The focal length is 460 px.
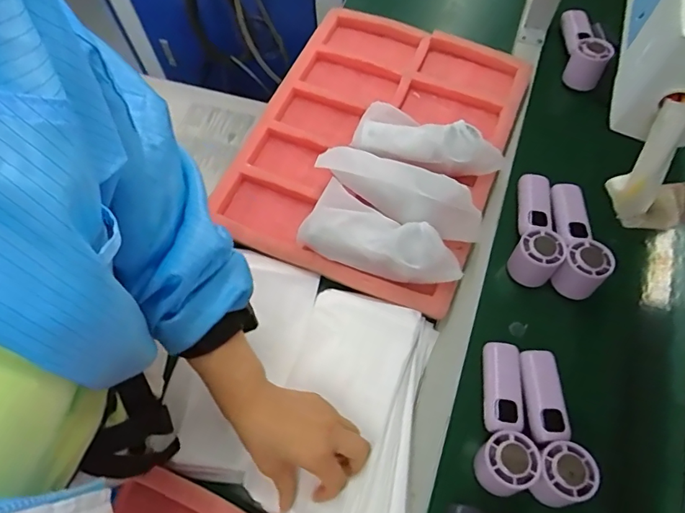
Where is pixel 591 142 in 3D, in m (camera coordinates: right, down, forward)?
(0.342, -0.157, 0.636)

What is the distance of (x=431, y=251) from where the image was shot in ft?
1.72

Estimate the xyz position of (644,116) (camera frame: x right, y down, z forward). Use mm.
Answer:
(120, -55, 183)

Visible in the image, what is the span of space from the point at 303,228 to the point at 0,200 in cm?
40.3

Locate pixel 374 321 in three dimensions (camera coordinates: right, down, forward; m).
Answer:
(0.035, 0.072, 0.511)

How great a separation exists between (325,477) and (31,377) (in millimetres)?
282

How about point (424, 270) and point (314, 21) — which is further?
point (314, 21)

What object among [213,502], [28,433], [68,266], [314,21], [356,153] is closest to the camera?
[68,266]

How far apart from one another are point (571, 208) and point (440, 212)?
0.606ft

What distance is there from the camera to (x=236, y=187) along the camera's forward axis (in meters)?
0.62

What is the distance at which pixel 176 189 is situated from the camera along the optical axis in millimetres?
357

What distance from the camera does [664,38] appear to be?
170mm

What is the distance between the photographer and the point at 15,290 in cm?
18.8

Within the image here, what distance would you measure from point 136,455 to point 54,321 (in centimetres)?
25.2

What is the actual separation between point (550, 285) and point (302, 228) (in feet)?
1.04

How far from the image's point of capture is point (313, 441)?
420 mm

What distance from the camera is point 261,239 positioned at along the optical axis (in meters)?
0.58

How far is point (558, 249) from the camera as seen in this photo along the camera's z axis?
0.55 m

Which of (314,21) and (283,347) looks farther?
(314,21)

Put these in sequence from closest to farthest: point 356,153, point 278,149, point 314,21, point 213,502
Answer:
point 213,502, point 356,153, point 278,149, point 314,21

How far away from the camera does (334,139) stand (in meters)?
0.64

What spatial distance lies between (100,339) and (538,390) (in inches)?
17.36

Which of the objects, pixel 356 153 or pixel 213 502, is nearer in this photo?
pixel 213 502
